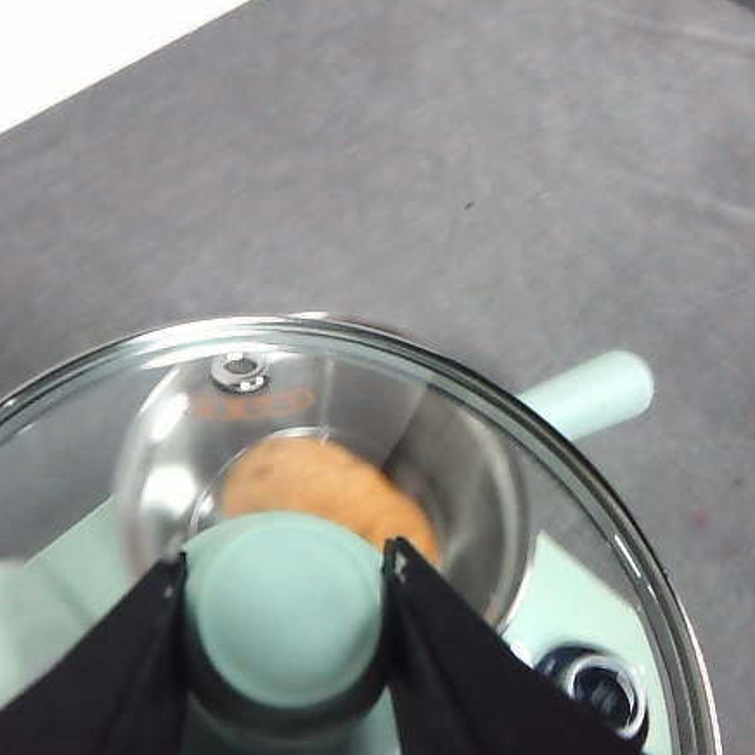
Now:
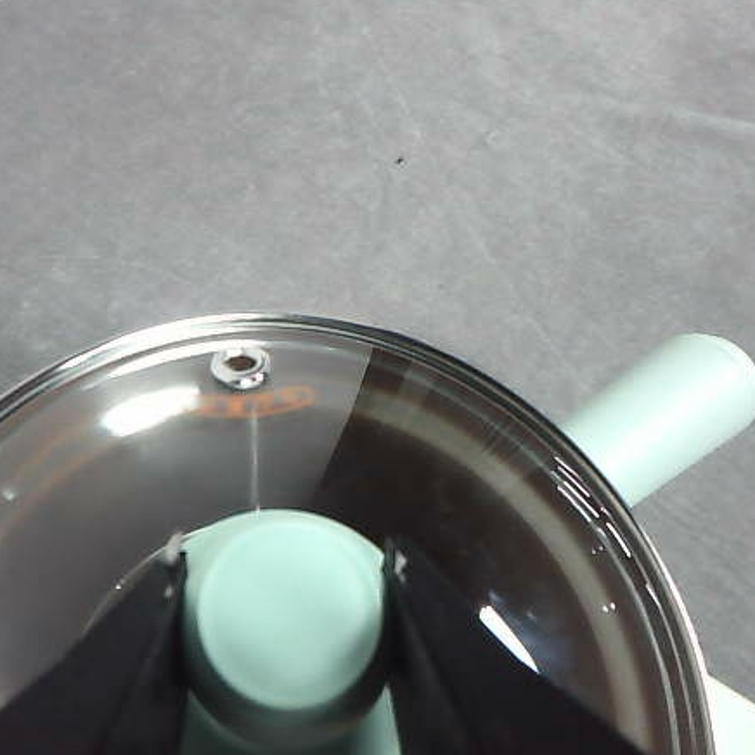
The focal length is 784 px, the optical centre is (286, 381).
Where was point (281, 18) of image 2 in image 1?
[395, 79]
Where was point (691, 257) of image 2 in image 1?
[679, 311]
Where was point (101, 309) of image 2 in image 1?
[233, 285]
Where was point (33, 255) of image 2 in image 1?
[190, 240]
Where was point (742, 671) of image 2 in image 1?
hidden
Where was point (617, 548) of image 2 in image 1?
moved
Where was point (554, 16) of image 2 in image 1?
[615, 104]
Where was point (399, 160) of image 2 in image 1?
[468, 204]
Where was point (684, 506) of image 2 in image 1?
[628, 486]
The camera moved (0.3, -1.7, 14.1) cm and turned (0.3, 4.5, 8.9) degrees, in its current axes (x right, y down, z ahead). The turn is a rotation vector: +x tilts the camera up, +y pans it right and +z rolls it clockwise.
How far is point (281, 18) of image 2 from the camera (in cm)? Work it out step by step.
In image 1: (395, 79)
Lens distortion: small
Corrected for the turn = (395, 79) rotated by (-0.3, -4.5, -8.9) degrees = (286, 77)
Shift in y = 77 - 18 = 59 px
Pixels from centre = 77 - 381 = -304 px
Depth = (focal length · move down - pixels from centre · move ahead) / shift = (784 · (-1.7) - (-304) · 14.1) / 59 = (-1332.8 - (-4286.4)) / 59 = 2953.6 / 59 = 50.1 cm
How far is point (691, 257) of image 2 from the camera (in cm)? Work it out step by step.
In image 1: (679, 311)
Lens distortion: small
Corrected for the turn = (679, 311) rotated by (-0.3, -4.5, -8.9) degrees = (590, 264)
Shift in x = 590 - 691 = -101 px
Pixels from centre = 590 - 286 = 304 px
Depth = (focal length · move right - pixels from centre · move ahead) / shift = (784 · 0.3 - 304 · 14.1) / (-101) = (235.2 - 4286.4) / (-101) = -4051.2 / (-101) = 40.1 cm
